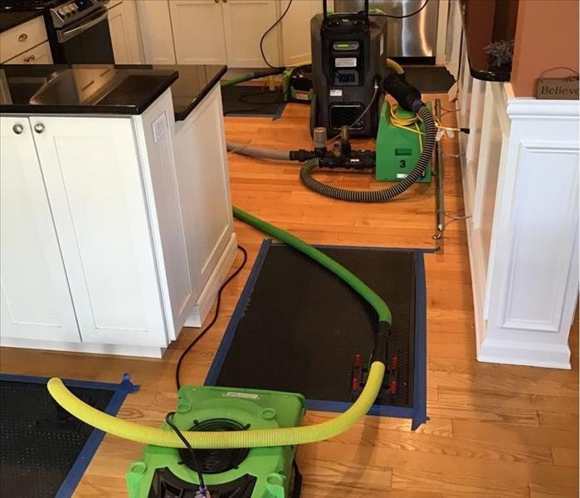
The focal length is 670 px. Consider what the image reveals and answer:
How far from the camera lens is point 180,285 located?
2.24 metres

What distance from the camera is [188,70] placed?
243 centimetres

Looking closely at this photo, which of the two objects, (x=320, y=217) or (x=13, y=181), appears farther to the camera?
(x=320, y=217)

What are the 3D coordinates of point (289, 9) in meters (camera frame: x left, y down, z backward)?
(0.01, -1.72, -4.83)

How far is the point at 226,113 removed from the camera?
14.8ft

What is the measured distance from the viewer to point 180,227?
2.20m

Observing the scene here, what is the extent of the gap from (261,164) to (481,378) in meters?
2.00

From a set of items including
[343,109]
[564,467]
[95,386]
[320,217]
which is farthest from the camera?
[343,109]

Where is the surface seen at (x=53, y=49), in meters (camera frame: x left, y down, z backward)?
(1.34, -1.13, -3.81)

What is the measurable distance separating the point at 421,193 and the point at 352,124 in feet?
2.42

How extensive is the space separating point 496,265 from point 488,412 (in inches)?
17.6

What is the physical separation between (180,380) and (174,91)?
955 mm

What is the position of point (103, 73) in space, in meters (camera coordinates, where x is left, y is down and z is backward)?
(0.59, -0.55, -2.12)

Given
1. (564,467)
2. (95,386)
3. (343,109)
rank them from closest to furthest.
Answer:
(564,467) < (95,386) < (343,109)

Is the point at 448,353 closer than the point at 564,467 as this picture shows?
No

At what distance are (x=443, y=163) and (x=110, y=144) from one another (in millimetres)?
2228

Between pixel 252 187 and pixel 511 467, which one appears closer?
pixel 511 467

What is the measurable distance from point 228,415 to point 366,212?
1.73 meters

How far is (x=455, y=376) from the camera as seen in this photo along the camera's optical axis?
85.7 inches

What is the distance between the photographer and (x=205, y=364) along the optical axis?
228cm

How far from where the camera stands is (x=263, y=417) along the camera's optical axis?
66.1 inches

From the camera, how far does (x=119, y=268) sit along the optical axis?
82.0 inches

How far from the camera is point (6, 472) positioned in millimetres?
1907
